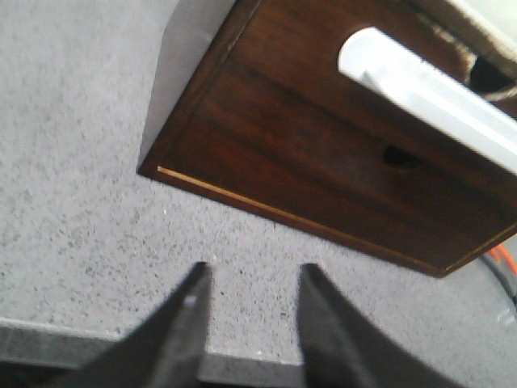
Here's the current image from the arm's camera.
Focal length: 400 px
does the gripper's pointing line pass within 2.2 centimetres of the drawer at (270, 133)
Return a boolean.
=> True
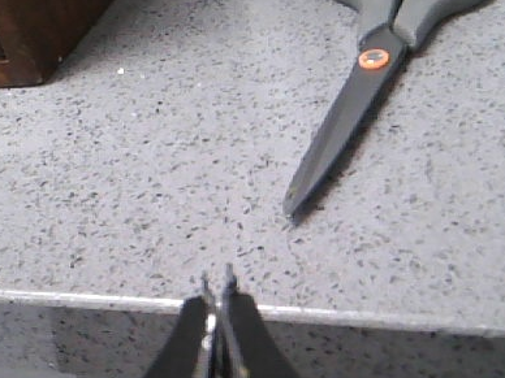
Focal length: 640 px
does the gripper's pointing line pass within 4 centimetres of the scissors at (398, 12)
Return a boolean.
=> False
